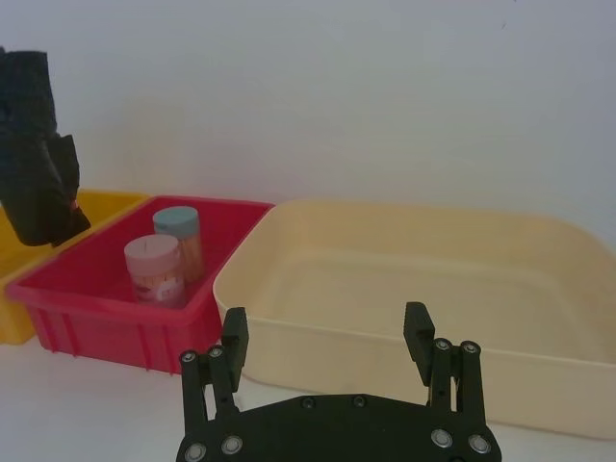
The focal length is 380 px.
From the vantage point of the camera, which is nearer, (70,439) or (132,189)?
(70,439)

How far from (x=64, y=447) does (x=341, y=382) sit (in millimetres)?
203

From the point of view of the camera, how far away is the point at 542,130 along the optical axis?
0.446 metres

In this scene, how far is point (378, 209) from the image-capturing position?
1.590 ft

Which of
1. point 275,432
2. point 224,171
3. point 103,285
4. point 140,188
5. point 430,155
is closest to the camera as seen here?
point 275,432

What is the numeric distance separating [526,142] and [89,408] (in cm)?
52.6

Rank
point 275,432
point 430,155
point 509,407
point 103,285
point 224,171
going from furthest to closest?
point 224,171 > point 430,155 > point 103,285 > point 509,407 > point 275,432

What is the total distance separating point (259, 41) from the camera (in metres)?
0.472

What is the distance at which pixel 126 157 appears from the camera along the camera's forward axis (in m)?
0.584

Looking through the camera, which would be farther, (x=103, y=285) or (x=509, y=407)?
(x=103, y=285)

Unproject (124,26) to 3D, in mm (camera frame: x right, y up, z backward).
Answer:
(-244, 271, -500)

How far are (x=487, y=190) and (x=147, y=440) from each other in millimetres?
457

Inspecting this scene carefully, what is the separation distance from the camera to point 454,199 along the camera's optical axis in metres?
0.502

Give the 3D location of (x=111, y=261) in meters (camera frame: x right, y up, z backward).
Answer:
(-0.230, -0.036, -0.441)

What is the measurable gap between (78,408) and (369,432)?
0.291m

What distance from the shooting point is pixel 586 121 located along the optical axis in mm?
432

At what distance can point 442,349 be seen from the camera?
14.2 centimetres

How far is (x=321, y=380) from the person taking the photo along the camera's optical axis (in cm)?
28.7

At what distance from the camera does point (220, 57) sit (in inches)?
19.29

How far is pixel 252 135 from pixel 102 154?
0.838ft

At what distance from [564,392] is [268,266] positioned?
0.990 feet

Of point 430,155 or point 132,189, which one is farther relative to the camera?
point 132,189

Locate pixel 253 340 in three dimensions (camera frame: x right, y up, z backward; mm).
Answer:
(-40, -82, -281)
